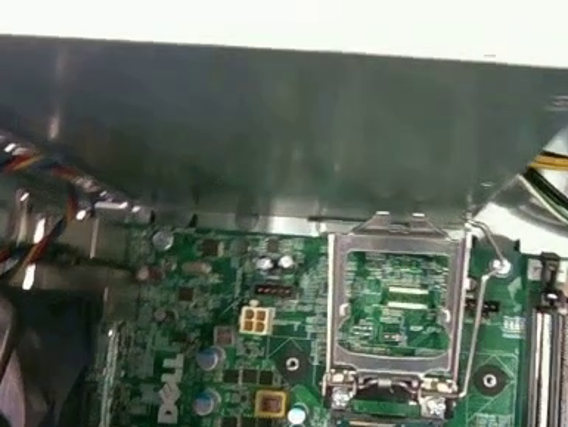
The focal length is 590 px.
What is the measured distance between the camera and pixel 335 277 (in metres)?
0.211

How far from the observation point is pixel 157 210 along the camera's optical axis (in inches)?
9.80

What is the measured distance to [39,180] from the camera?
0.668 ft

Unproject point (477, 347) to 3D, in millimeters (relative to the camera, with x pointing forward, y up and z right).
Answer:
(213, -51, 73)

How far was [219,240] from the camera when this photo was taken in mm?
235

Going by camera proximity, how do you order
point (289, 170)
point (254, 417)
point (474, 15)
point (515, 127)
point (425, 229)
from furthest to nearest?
1. point (254, 417)
2. point (425, 229)
3. point (289, 170)
4. point (515, 127)
5. point (474, 15)

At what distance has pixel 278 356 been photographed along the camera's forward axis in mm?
222

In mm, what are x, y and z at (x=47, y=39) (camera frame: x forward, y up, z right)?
(100, 28, -38)

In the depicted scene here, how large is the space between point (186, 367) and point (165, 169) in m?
0.085

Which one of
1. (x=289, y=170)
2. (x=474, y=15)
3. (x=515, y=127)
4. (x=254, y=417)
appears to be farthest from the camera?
(x=254, y=417)

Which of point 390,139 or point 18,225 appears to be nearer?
point 390,139

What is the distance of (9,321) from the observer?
0.157 metres

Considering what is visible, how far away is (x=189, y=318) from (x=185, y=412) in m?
0.036

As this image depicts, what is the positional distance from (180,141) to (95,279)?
0.081 meters

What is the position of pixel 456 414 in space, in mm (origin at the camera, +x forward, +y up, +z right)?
(209, -75, 65)

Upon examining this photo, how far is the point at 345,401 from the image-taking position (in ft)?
0.704

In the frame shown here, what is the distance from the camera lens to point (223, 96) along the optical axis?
4.58 inches

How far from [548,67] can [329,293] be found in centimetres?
12.9

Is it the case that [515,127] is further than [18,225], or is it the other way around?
[18,225]

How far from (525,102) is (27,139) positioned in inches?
4.97

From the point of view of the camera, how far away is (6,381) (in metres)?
0.165

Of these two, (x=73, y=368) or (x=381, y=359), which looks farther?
(x=381, y=359)

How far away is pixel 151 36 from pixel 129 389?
0.167 meters
